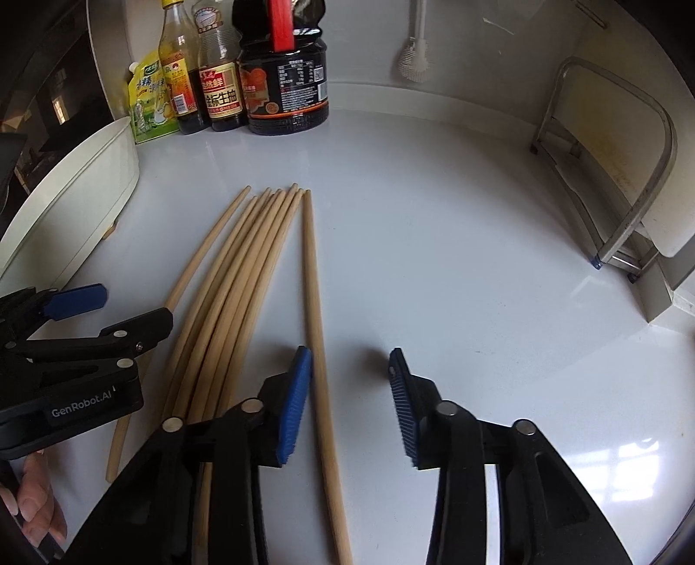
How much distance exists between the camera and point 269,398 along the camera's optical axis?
8.2 cm

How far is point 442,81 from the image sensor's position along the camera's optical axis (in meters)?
0.241

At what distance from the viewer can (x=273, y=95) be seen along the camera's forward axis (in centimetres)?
21.1

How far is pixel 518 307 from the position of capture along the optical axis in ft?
0.468

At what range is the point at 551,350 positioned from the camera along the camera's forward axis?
4.99 inches

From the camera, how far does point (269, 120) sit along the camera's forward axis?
0.237 metres

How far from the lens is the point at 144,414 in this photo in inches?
4.13

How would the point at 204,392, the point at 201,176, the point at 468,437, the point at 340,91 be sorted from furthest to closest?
the point at 340,91 → the point at 201,176 → the point at 204,392 → the point at 468,437

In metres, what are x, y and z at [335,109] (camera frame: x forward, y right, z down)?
(0.298, -0.018, -0.253)

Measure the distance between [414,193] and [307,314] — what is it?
5.09 inches

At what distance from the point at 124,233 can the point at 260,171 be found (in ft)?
0.477

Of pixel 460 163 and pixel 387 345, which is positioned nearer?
pixel 387 345

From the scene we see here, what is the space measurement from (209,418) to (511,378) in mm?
155

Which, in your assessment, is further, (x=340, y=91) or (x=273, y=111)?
(x=340, y=91)

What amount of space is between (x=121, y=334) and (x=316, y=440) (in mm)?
101

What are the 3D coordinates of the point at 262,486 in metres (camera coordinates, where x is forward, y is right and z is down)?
(0.094, -0.039, 0.086)

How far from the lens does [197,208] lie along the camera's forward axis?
0.190 metres

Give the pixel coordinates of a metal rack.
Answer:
[608,174]
